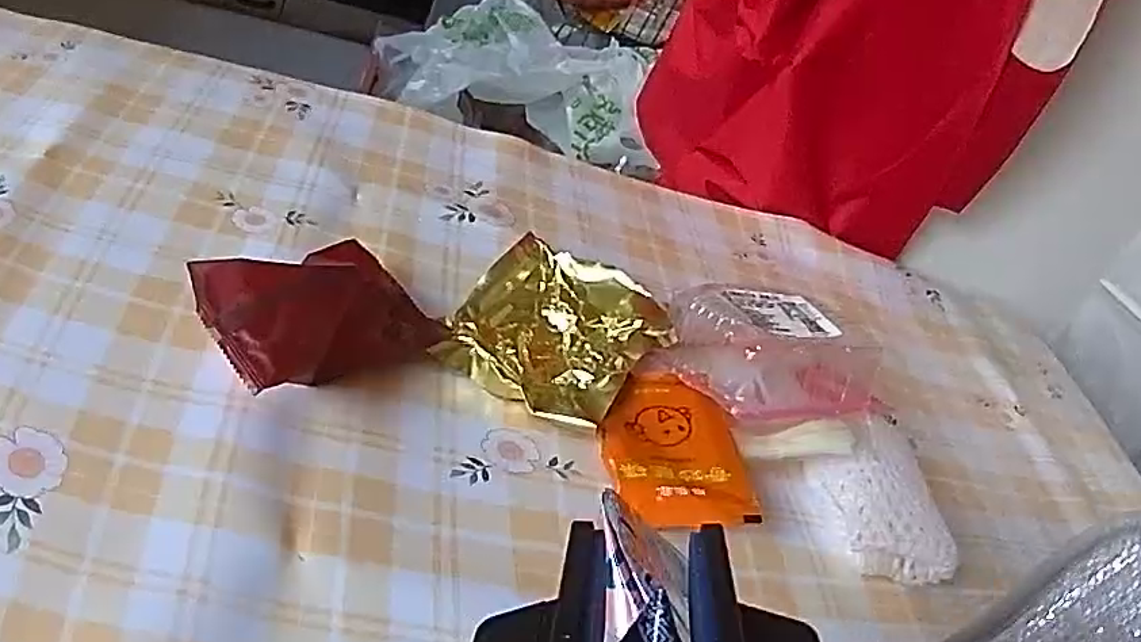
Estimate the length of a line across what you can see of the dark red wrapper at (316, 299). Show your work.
Physical size ~ 6.0 cm
Edge pixels: (310, 254), (328, 380)
Size in pixels = sqrt((328 - 310)**2 + (380 - 254)**2) = 127 px
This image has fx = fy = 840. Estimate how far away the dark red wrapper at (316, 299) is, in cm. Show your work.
Distance from the camera = focal length * physical size / size in pixels = 840 * 6.0 / 127 = 39.7 cm
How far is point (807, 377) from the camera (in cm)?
47.9
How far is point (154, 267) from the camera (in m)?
0.39
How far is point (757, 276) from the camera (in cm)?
69.3
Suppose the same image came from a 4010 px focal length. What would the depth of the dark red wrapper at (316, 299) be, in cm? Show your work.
Distance from the camera = focal length * physical size / size in pixels = 4010 * 6.0 / 127 = 189.4 cm
